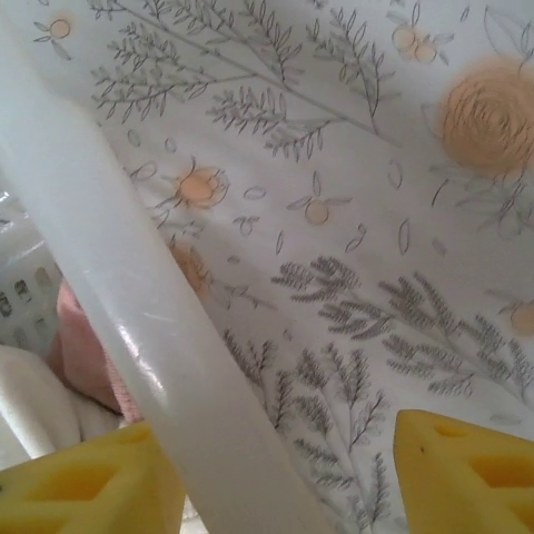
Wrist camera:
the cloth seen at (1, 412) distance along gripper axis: 6 centimeters
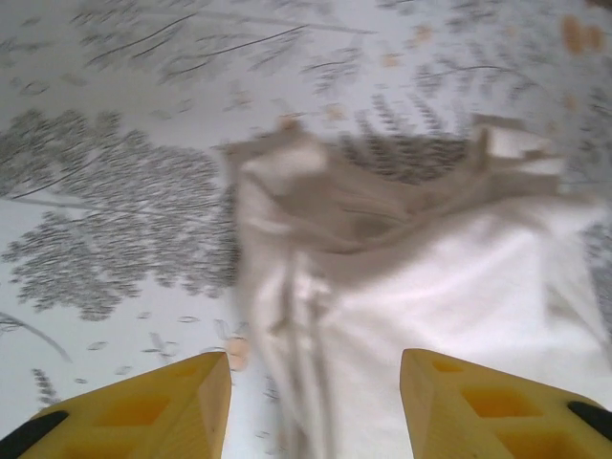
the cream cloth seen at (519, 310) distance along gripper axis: 10 centimeters
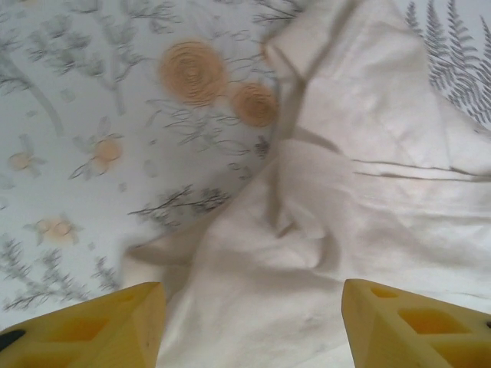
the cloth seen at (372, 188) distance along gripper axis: 9 centimeters
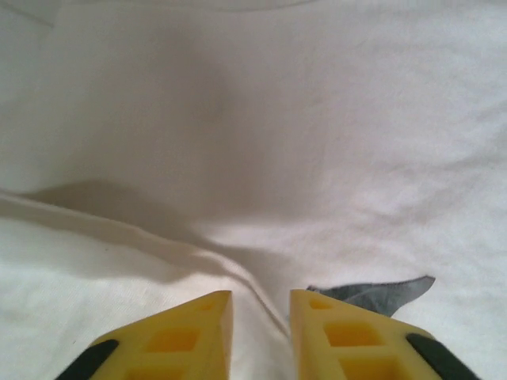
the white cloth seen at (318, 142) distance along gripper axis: 5 centimeters
